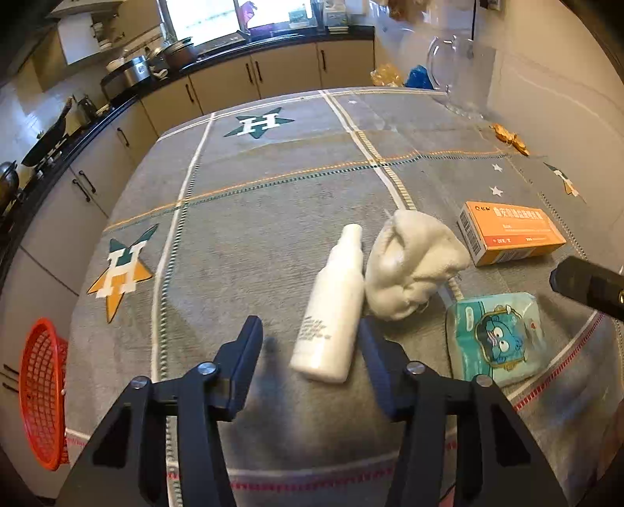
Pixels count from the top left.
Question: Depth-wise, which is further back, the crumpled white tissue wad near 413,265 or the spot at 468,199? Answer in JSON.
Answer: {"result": "spot at 468,199"}

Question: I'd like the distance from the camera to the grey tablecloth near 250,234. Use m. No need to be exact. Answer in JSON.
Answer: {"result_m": 0.19}

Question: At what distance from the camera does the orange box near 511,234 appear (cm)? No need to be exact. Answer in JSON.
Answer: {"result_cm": 13}

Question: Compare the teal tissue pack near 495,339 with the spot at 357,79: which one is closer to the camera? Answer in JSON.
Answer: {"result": "teal tissue pack near 495,339"}

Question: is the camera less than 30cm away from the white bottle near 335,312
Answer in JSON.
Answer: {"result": true}

